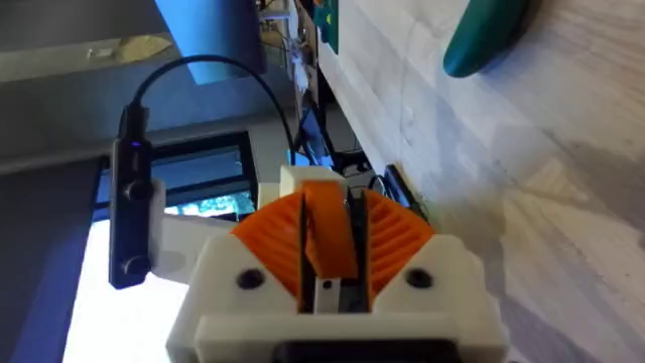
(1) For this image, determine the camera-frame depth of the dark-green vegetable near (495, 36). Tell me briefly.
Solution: 23cm, roughly.
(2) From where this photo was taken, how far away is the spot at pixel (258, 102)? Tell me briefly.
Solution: Close to 390cm.
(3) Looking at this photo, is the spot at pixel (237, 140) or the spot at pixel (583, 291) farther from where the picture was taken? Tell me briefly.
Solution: The spot at pixel (237, 140).
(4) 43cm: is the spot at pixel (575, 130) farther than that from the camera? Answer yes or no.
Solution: No.
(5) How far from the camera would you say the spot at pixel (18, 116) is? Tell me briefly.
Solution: 298cm.
